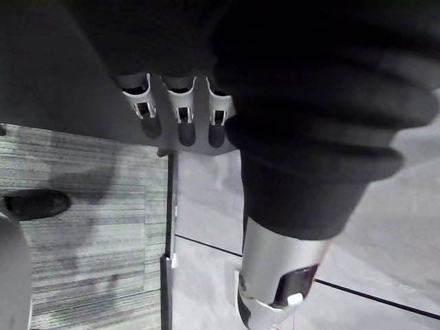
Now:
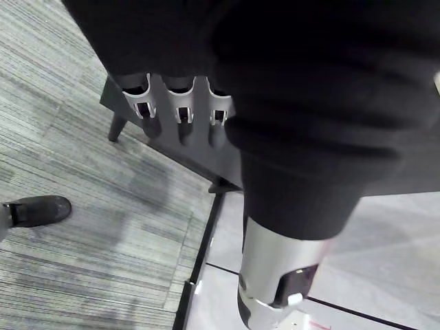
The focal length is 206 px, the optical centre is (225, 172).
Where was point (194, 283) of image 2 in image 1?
[169, 257]
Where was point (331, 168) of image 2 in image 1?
on the gripper
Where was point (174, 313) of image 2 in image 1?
[157, 288]
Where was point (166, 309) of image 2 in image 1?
[147, 289]
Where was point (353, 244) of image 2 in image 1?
hidden
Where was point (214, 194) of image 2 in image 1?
[166, 157]
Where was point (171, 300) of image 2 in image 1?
[150, 279]
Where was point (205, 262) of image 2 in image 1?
[174, 234]
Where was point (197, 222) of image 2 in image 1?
[155, 194]
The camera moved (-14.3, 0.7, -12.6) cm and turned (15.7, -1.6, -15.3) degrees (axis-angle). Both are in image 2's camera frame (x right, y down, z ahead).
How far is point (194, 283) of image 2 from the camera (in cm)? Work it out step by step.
In image 1: (169, 257)
Lens distortion: small
With the camera's turn undone = (169, 257) rotated by (-15.7, 1.6, 15.3) degrees = (135, 310)
Shift in x = 135 − 194 = -59 px
Pixels from centre = 135 − 225 = -90 px
Depth = (focal length × move right − pixels from centre × move ahead) / shift = (206 × (-14.3) − (-90) × (-12.6)) / (-59) = (-2945.8 − 1134) / (-59) = -4079.8 / (-59) = 69.1 cm
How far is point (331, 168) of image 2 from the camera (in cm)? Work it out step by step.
In image 1: it moves with the camera, so can't triangulate
Depth by eye ≈ 4.7 cm
